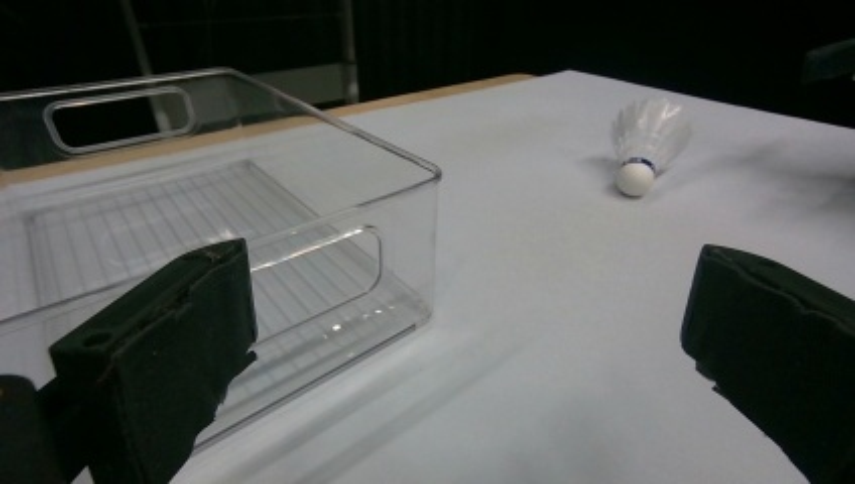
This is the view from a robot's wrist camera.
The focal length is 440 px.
* **gripper opening for the white plastic shuttlecock:** 5.7 cm
* **depth reading for the white plastic shuttlecock:** 34.0 cm
